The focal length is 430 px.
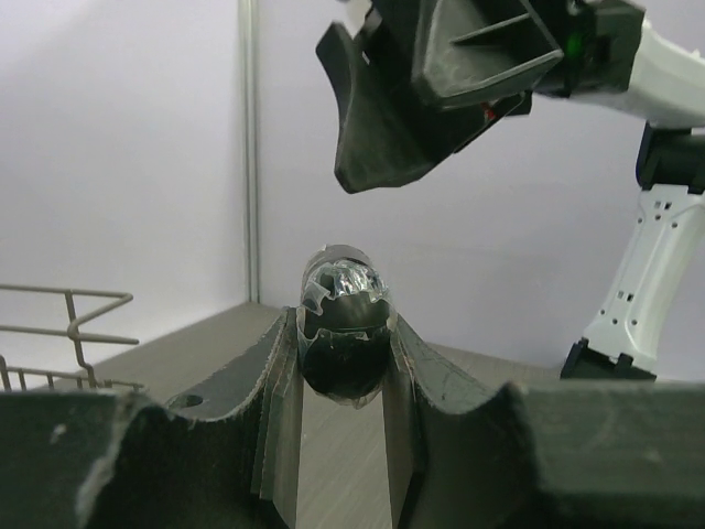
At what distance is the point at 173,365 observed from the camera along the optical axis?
0.725 meters

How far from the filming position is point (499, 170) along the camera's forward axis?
30.41 inches

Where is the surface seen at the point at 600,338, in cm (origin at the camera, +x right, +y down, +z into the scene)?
(26.9, 7.8, 46.6)

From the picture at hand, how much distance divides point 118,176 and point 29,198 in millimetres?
146

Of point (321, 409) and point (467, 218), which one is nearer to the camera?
point (321, 409)

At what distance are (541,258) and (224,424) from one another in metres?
0.803

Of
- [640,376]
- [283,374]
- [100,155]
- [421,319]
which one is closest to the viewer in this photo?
[283,374]

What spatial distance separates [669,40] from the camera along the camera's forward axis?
2.064 feet

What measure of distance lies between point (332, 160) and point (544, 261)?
1.541 feet

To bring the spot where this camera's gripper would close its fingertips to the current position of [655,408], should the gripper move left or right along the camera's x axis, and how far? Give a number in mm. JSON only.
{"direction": "right", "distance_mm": 27}

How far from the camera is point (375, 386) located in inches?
4.37

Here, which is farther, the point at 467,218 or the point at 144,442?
the point at 467,218

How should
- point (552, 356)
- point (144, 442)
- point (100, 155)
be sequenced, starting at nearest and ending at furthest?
point (144, 442) < point (100, 155) < point (552, 356)

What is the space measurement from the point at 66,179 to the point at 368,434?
0.597 m

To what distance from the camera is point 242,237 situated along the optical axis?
1.046 meters

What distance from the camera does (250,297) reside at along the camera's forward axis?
42.91 inches

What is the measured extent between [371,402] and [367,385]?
55.4cm

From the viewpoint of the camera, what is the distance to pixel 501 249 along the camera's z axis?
796mm

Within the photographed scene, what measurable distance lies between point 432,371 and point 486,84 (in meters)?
0.124

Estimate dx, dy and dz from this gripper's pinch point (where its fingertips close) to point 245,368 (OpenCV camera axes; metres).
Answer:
(-0.020, 0.004, -0.057)

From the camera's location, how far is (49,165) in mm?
644

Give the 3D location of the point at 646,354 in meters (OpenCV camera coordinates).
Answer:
(0.301, 0.090, 0.440)

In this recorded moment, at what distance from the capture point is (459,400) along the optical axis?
0.072 meters

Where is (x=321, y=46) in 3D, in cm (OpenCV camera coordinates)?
(-1.9, -12.9, 25.2)

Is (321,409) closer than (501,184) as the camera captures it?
Yes

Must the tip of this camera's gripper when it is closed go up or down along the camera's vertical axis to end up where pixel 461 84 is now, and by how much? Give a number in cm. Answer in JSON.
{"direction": "up", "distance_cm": 8.5}

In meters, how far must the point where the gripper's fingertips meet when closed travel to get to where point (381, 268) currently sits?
0.767
